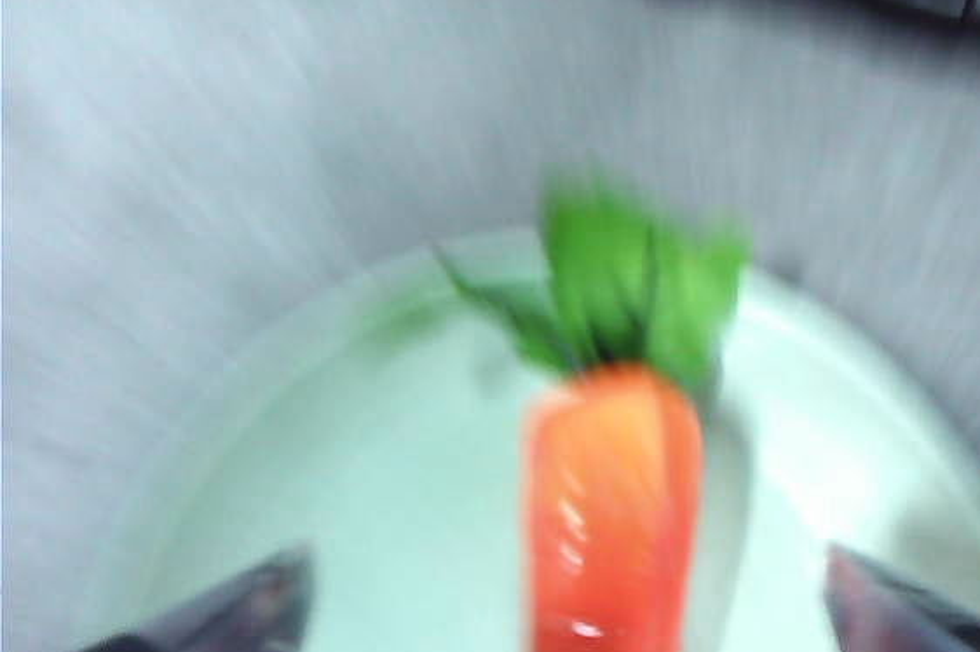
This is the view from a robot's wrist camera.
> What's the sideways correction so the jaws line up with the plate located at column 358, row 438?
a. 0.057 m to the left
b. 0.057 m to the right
a.
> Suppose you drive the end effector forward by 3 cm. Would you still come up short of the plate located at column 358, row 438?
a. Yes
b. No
a.
